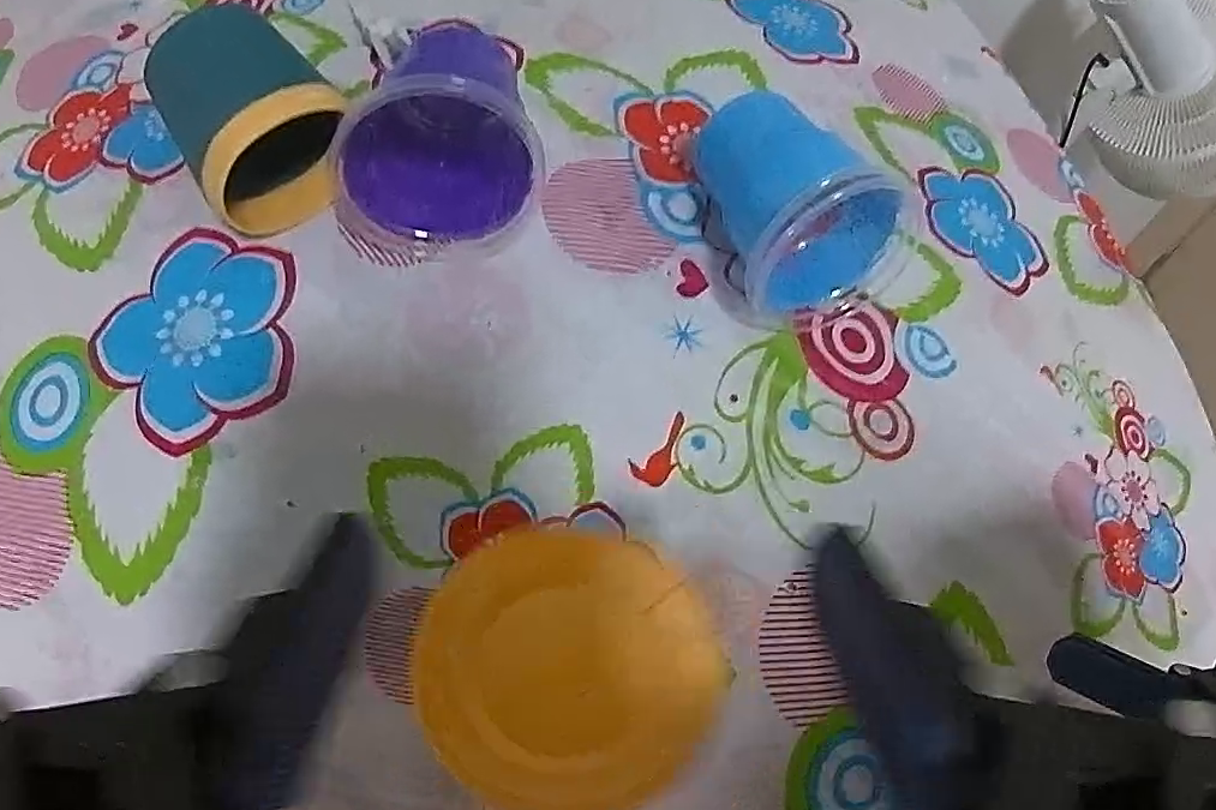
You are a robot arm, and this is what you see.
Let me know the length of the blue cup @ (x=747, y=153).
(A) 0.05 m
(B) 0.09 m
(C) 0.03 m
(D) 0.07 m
B

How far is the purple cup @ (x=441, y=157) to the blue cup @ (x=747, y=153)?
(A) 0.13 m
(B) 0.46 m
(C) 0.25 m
A

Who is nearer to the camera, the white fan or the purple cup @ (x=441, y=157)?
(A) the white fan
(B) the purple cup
B

